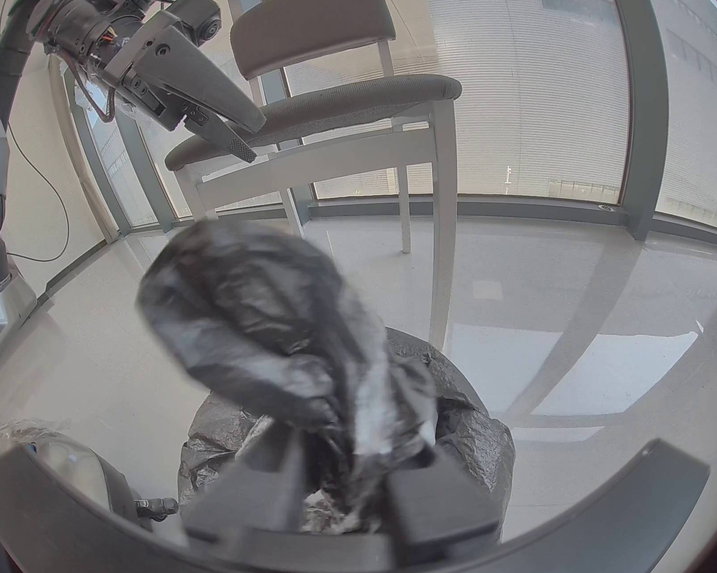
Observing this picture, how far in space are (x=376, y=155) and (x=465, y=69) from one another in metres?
0.79

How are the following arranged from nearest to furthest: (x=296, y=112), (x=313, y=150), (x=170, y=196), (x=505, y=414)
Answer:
(x=296, y=112) < (x=313, y=150) < (x=505, y=414) < (x=170, y=196)

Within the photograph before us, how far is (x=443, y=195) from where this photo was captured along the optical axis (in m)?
0.26

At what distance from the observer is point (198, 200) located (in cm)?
25.2

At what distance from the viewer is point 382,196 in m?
0.98

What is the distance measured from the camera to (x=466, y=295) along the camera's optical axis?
55.0cm

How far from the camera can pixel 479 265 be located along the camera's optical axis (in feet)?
2.05

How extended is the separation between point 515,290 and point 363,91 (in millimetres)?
566

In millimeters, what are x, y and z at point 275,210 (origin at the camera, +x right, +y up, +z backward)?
(-442, 406, -1137)

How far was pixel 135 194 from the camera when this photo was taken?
1547mm

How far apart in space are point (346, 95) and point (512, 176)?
0.89 metres

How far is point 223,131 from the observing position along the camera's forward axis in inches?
6.03

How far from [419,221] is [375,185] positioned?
27.1 centimetres

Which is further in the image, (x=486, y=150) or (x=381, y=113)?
(x=486, y=150)

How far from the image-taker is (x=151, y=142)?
1.11 m

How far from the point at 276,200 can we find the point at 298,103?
3.630 ft

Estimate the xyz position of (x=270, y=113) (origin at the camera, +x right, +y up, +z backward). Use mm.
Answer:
(-87, 175, -184)

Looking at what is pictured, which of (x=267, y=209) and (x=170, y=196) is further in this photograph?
(x=170, y=196)

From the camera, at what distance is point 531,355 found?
0.39 m

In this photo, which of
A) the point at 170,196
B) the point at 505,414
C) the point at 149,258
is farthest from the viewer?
the point at 170,196

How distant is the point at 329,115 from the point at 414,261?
1.796ft

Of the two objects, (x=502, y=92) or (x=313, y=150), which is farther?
(x=502, y=92)

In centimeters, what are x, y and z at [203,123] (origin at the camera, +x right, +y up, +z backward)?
(-13.0, 13.8, -14.0)
